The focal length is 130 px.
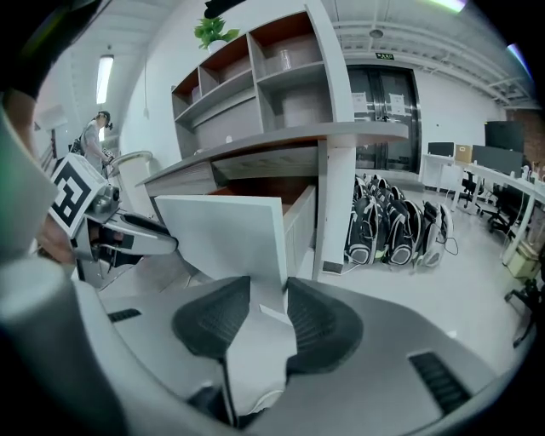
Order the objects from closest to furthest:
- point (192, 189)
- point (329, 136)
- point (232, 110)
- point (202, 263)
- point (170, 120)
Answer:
point (329, 136) → point (202, 263) → point (192, 189) → point (232, 110) → point (170, 120)

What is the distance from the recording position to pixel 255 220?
8.4cm

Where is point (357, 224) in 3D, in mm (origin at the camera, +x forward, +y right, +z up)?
(659, 490, -50)

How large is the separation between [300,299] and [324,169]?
0.481ft

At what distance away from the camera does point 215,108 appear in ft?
1.84

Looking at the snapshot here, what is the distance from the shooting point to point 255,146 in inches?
6.20

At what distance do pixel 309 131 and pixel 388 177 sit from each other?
10.722 ft

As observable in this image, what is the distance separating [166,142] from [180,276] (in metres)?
1.20

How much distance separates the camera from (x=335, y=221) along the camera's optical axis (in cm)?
58.0

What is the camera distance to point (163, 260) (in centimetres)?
66.8

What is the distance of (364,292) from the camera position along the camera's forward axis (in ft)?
1.86

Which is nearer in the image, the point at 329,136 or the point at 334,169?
the point at 329,136

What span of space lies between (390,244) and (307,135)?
2.933ft

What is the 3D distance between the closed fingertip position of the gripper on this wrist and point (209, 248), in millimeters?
62

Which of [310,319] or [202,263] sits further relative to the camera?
[202,263]

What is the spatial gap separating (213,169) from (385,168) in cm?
338.3

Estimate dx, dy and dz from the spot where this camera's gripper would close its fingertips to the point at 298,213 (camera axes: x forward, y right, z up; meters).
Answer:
(0.018, 0.033, 0.055)

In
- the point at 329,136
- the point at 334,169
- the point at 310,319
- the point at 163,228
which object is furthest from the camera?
the point at 334,169

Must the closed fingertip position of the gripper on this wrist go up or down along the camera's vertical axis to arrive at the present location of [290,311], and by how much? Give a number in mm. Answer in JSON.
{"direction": "down", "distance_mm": 31}

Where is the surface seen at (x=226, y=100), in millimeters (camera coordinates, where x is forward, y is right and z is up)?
(515, -238, 605)

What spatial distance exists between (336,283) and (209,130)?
120.3cm

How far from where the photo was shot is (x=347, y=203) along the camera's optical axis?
1.700ft

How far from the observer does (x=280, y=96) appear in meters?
0.43

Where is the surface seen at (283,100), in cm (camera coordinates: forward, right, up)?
(43.4, 4.8, 48.9)

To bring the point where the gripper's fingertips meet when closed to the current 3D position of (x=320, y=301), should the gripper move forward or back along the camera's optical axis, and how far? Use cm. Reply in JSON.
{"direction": "back", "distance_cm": 4.3}

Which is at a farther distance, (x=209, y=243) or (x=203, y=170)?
(x=203, y=170)

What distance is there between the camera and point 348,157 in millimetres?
437
